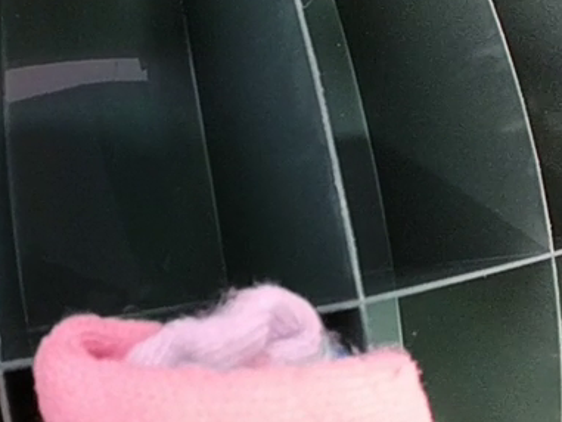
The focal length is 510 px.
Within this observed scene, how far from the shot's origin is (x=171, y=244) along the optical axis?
0.14 m

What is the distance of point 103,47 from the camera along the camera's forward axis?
0.457 ft

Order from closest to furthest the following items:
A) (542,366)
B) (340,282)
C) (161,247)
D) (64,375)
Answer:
(64,375), (340,282), (542,366), (161,247)

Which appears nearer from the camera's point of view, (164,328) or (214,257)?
(164,328)

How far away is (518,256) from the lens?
0.383 feet

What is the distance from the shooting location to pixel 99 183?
0.13 m

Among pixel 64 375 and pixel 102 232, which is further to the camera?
pixel 102 232

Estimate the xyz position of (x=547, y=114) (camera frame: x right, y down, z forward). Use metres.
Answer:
(0.097, -0.035, 0.165)

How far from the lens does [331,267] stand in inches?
3.56

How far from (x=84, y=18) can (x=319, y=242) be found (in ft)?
0.33

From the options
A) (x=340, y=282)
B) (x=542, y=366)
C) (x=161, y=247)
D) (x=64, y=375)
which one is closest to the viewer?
(x=64, y=375)

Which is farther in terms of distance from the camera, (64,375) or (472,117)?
(472,117)

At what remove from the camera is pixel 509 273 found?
4.79 inches

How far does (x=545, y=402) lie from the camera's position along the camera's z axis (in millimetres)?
111

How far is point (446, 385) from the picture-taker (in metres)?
0.15

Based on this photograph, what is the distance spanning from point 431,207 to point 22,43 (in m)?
0.13

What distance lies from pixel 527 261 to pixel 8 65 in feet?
0.48

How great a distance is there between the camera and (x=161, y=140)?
0.14 m

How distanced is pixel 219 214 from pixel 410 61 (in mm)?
73

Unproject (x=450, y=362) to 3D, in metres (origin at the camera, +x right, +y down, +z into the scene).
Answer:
(0.053, 0.045, 0.144)

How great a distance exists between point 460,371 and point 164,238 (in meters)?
0.10

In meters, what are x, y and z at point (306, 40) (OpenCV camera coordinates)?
(0.005, -0.031, 0.088)

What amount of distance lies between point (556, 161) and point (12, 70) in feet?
0.59
